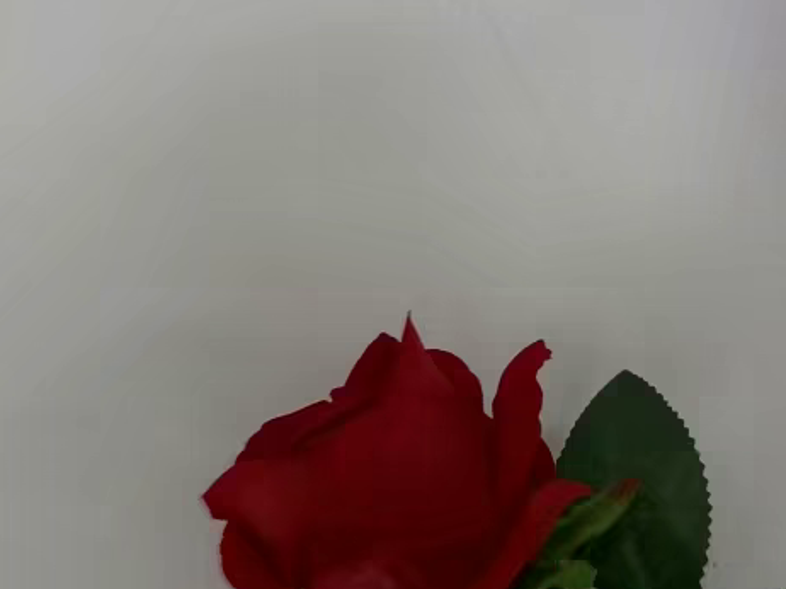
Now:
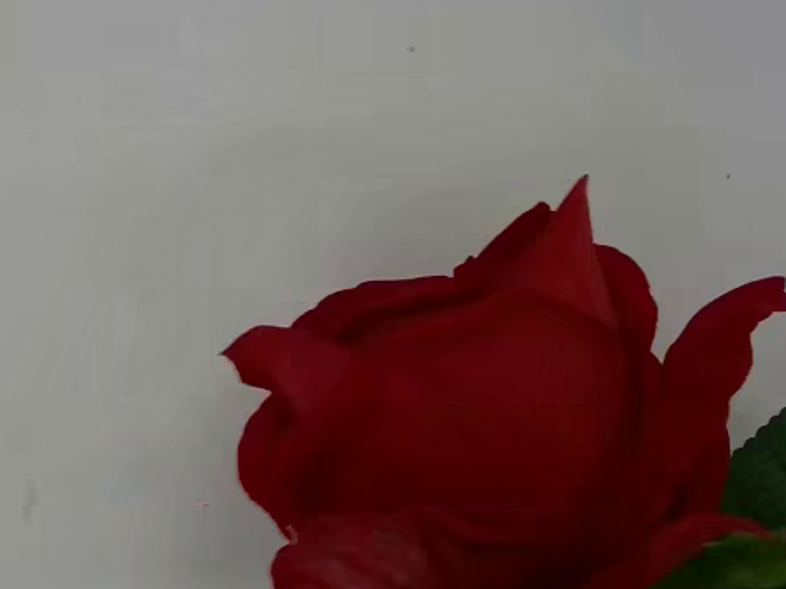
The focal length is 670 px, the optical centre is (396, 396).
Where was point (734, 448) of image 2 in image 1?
[556, 456]
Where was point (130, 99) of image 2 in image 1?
[27, 331]
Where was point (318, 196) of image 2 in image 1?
[205, 367]
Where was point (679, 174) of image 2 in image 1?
[456, 285]
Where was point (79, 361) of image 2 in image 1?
[36, 555]
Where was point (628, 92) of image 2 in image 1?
[404, 240]
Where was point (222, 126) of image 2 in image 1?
[112, 334]
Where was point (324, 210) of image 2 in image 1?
[212, 376]
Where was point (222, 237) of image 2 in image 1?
[135, 418]
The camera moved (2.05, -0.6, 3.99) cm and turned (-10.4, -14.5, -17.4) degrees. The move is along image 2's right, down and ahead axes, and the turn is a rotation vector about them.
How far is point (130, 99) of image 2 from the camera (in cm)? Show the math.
Same point in image 1: (27, 331)
Lens distortion: small
With the camera's turn undone = (27, 331) rotated by (10.4, 14.5, 17.4) degrees = (262, 139)
Shift in x = 262 - 130 = 132 px
Pixels from centre = 262 - 396 = -134 px
Depth = (focal length * move right - pixels from centre * move ahead) / shift = (670 * 2.05 - (-134) * 3.99) / 132 = (1373.5 - (-534.66)) / 132 = 1908.16 / 132 = 14.5 cm
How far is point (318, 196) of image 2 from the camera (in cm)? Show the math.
Same point in image 1: (205, 367)
Lens distortion: small
With the camera's turn undone = (205, 367) rotated by (10.4, 14.5, 17.4) degrees = (410, 217)
Shift in x = 410 - 318 = 92 px
Pixels from centre = 410 - 396 = 14 px
Depth = (focal length * move right - pixels from centre * move ahead) / shift = (670 * 2.05 - 14 * 3.99) / 92 = (1373.5 - 55.86) / 92 = 1317.64 / 92 = 14.3 cm
